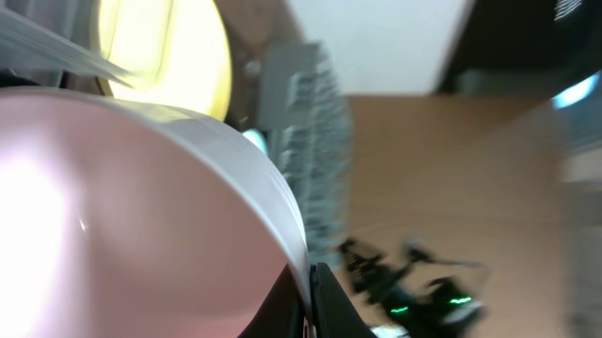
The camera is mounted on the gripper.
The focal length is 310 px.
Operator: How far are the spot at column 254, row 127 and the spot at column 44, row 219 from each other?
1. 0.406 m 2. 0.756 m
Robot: 1
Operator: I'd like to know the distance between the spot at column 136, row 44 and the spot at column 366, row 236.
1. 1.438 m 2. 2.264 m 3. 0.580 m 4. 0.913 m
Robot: 4
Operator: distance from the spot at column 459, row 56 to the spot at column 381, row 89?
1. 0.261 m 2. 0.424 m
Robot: 1
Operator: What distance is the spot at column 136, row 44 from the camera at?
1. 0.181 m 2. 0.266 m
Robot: 2
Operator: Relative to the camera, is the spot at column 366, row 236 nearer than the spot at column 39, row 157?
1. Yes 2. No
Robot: 2
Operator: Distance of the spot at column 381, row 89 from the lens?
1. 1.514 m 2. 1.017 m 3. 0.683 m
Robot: 2
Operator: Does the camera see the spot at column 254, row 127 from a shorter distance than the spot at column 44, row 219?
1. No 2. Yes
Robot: 1
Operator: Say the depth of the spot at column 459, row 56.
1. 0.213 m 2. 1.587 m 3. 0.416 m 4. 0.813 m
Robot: 4
